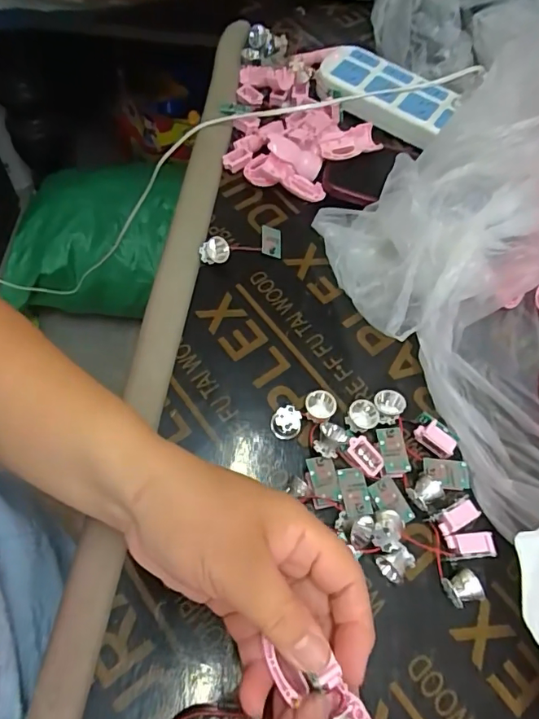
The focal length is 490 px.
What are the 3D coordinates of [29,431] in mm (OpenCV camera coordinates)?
(-138, 41, 274)

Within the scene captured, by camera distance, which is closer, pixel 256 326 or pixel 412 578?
pixel 412 578

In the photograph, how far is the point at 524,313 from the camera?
0.455 m

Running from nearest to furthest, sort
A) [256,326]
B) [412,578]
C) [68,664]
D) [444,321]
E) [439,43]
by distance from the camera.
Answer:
1. [68,664]
2. [412,578]
3. [444,321]
4. [256,326]
5. [439,43]

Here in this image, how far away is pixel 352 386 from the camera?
1.337 ft

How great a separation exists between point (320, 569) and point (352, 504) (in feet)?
0.348

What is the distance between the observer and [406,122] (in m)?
0.519

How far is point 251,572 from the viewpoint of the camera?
0.228 meters

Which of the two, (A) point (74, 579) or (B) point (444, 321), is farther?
(B) point (444, 321)

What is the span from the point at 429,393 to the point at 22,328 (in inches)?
12.18

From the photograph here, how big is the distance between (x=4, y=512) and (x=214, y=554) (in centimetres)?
22.3

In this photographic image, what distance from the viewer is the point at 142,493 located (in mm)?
237

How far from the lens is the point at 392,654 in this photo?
329 mm

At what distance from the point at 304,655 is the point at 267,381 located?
0.685 feet

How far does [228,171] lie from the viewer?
483 millimetres

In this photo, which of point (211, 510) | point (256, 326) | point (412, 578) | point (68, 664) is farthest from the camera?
point (256, 326)

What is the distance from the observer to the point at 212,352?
408 millimetres

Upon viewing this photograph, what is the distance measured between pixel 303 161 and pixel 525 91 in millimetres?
193

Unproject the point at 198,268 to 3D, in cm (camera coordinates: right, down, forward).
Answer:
(-6.6, -8.3, 43.5)

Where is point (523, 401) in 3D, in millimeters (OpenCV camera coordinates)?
(205, 34, 414)

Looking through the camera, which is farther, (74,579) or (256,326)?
(256,326)

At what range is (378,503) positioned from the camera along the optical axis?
353 mm

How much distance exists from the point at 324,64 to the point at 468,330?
33.7 centimetres
